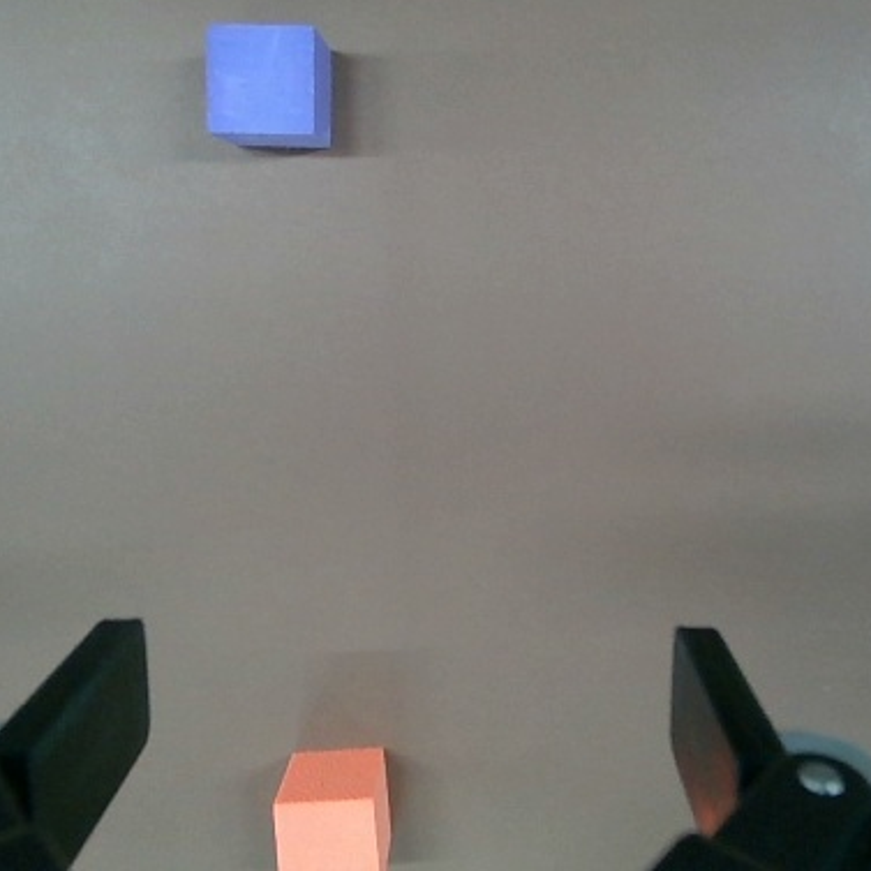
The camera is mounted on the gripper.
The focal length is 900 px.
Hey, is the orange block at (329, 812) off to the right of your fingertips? No.
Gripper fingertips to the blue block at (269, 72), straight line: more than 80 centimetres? No.
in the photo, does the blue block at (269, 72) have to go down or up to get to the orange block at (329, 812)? Down.
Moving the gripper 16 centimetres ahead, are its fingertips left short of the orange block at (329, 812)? Yes.
